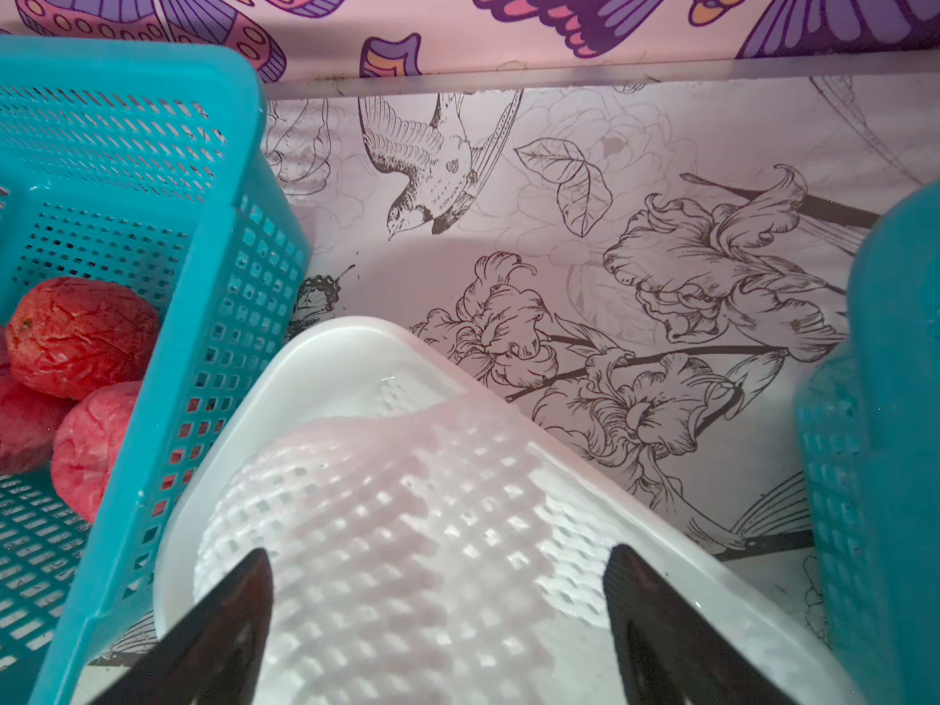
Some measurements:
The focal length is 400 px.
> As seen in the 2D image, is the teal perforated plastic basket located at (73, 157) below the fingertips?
No.
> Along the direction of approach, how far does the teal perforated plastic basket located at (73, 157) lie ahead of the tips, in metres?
I'd say 0.235 metres.
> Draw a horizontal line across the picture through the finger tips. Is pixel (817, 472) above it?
Yes.
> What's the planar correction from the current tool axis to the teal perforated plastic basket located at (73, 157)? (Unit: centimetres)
The gripper should go 25.5 centimetres to the left and 7.4 centimetres up.
